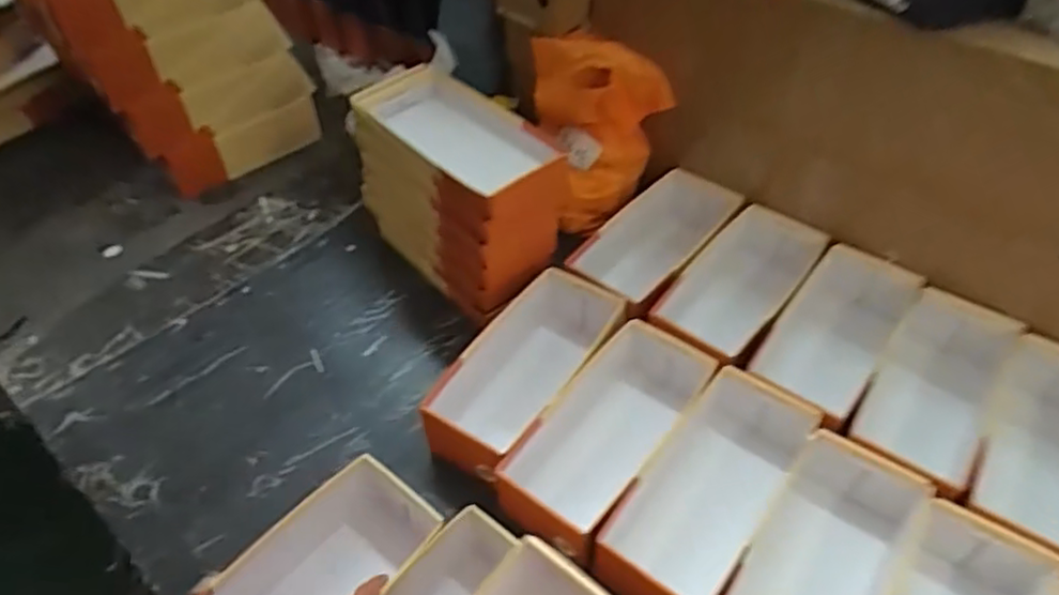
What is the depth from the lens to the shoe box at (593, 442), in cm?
87.0
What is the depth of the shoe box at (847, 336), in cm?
97.2
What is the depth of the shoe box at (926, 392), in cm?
92.6
